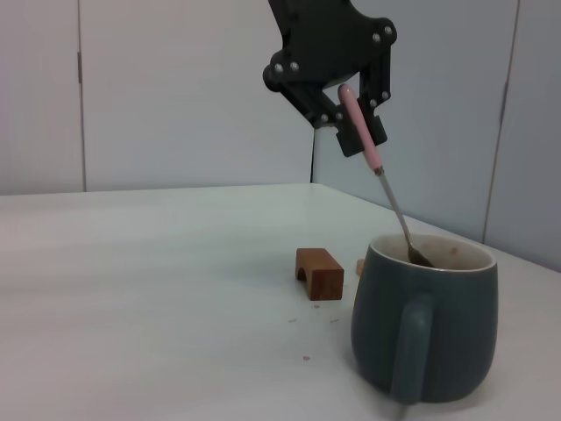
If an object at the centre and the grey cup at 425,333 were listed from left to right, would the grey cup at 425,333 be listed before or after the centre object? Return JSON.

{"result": "after"}

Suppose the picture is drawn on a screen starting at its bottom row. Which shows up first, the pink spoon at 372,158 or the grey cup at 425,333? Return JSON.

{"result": "the grey cup"}

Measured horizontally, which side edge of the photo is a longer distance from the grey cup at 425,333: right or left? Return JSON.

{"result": "left"}

